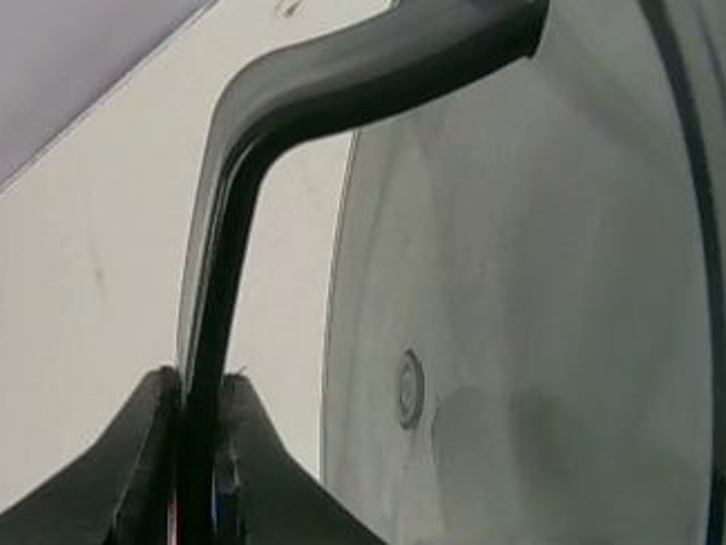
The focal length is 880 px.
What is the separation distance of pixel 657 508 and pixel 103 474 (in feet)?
0.295

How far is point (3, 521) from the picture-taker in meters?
0.080

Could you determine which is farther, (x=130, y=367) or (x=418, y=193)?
(x=130, y=367)

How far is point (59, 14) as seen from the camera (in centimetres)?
28.5

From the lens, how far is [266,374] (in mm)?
251

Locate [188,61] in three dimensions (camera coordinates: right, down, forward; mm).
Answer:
(-58, -71, 290)

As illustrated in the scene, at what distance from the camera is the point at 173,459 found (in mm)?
125

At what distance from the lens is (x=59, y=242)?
351 millimetres

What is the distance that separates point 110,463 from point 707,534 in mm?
90

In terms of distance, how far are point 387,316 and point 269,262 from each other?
0.210ft

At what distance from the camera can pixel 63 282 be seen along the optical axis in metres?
0.348

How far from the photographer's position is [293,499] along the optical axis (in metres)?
0.090

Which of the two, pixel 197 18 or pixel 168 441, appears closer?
pixel 168 441

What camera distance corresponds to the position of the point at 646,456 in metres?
0.143

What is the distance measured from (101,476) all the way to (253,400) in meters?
0.034

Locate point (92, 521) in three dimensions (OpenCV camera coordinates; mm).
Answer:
(-26, 24, 81)
